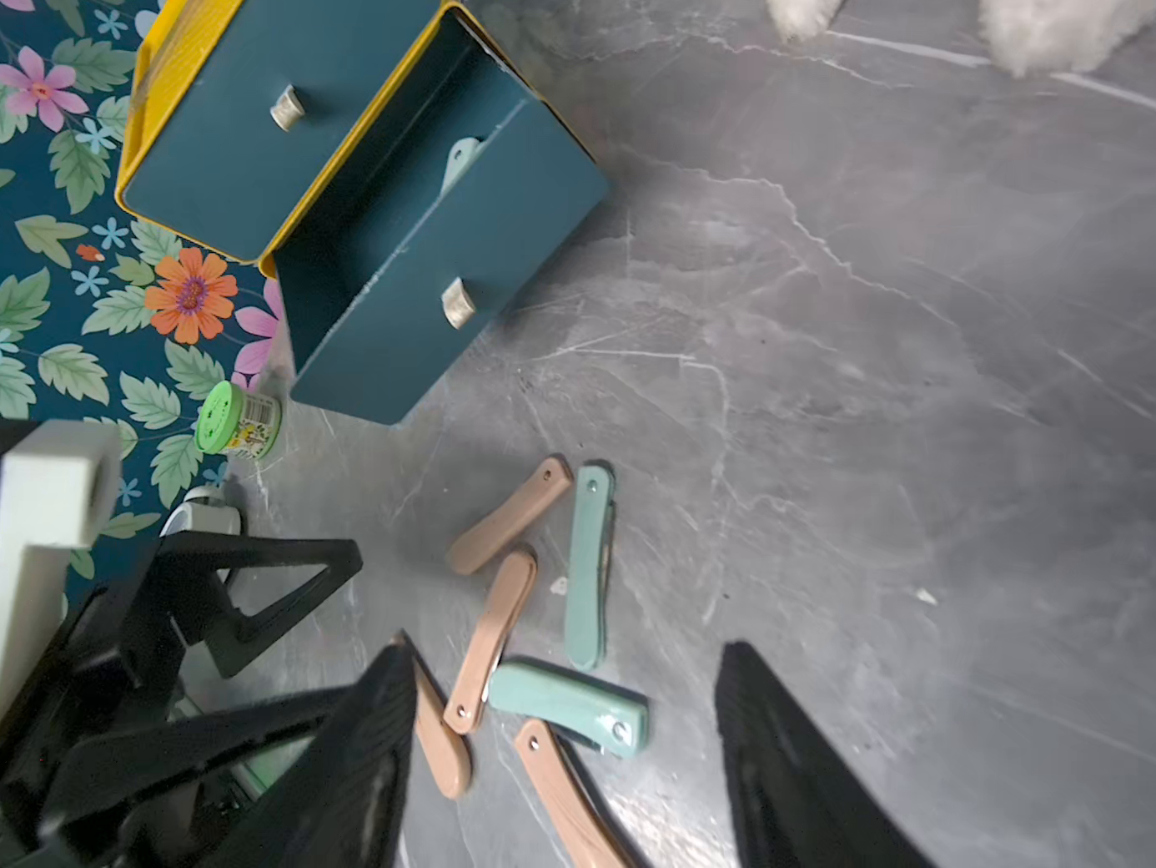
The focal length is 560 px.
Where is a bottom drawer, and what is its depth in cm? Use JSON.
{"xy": [359, 330], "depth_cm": 27.8}
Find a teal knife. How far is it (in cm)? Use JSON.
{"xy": [604, 716], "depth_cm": 27.5}
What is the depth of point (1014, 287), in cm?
23.6
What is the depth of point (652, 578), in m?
0.288
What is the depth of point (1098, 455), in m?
0.204
